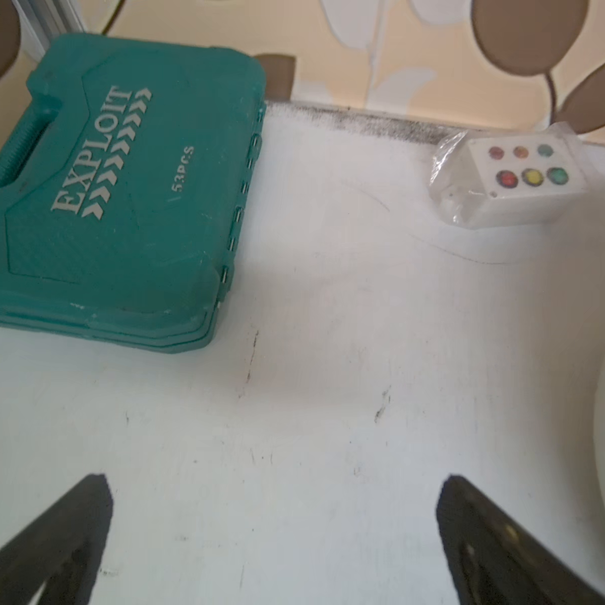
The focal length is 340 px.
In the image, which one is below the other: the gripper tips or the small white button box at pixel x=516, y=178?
the gripper tips
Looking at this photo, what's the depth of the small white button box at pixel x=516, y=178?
26.4 cm
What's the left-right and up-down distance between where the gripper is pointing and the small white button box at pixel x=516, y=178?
18.8 cm to the right / 4.9 cm up
